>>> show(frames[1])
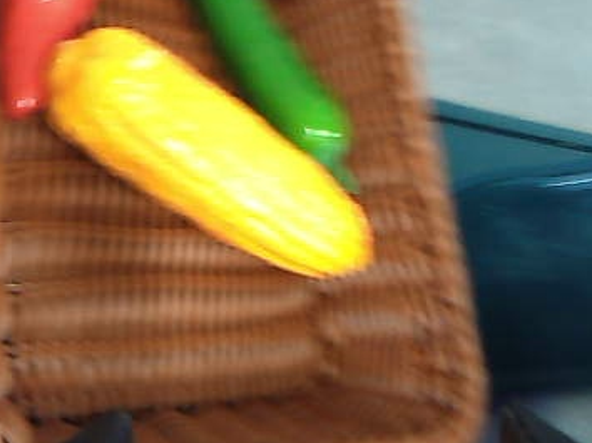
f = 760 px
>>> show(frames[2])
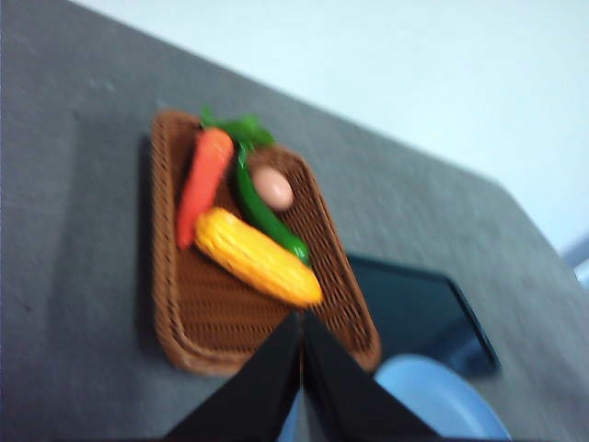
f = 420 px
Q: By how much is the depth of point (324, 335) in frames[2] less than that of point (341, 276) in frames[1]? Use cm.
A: 22.6
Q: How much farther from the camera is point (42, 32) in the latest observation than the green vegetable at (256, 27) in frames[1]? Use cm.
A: 19.7
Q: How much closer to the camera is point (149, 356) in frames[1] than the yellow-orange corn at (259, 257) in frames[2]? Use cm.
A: 9.7
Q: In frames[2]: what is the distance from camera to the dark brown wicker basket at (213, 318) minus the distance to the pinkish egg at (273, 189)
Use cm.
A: -12.3
